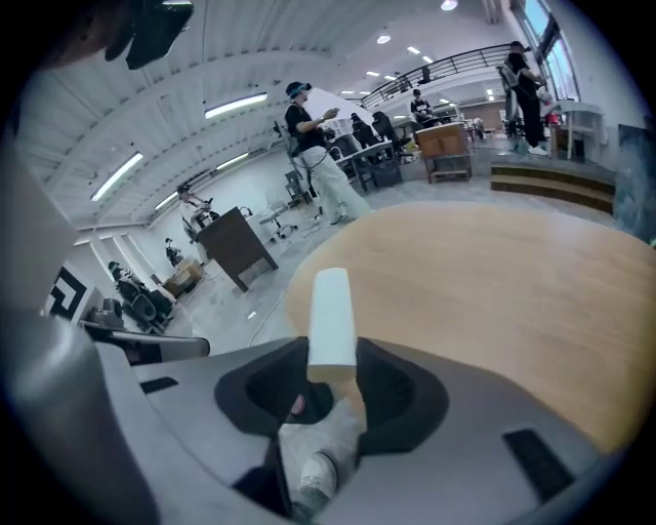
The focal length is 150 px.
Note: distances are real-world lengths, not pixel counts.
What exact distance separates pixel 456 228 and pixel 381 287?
0.211m

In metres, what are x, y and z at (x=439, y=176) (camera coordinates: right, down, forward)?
(1.620, -1.290, 1.891)

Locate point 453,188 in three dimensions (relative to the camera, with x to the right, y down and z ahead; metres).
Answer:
(1.460, -0.890, 1.473)

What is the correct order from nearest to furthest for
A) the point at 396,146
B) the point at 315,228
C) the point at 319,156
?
1. the point at 319,156
2. the point at 315,228
3. the point at 396,146

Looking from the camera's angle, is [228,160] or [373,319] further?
[228,160]

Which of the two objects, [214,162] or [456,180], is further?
[214,162]

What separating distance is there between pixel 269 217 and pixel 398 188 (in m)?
2.119

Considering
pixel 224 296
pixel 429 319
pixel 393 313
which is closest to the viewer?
pixel 429 319

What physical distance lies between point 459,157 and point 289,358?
268.0 centimetres

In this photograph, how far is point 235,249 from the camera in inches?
50.94

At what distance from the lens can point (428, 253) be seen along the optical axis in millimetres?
248

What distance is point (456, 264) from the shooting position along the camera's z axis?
8.03 inches

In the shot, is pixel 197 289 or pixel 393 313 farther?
pixel 197 289

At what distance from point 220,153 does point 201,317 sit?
4.645 metres

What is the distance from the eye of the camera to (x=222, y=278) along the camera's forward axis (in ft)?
7.168

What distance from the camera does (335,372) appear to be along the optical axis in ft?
0.300

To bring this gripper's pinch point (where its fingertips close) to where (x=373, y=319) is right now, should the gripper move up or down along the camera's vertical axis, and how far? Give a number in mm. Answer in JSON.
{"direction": "down", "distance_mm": 25}

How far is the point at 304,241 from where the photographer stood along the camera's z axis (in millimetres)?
1876

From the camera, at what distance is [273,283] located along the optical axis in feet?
4.417

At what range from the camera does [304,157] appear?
138.3cm

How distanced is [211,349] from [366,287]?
1349 millimetres

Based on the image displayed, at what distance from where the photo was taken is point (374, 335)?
181 millimetres

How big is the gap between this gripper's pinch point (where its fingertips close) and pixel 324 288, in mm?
38

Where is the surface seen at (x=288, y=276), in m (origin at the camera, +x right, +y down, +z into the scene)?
(-0.385, 0.127, 1.337)

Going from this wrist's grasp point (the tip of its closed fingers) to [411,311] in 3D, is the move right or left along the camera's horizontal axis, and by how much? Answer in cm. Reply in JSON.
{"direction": "right", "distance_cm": 11.1}

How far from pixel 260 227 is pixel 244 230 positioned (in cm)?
146.1

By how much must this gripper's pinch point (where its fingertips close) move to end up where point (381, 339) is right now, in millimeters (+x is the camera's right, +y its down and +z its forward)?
(67, 42, 66)
